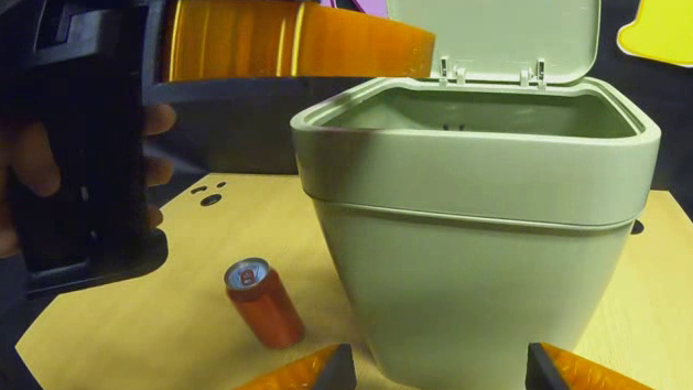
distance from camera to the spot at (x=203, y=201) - 81.6 cm.
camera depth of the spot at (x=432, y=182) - 15.2 cm.
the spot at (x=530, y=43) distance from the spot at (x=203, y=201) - 77.6 cm.
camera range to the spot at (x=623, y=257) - 36.5 cm.
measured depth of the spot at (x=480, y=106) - 29.3 cm.
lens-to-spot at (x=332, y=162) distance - 17.2 cm.
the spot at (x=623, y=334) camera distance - 26.3 cm.
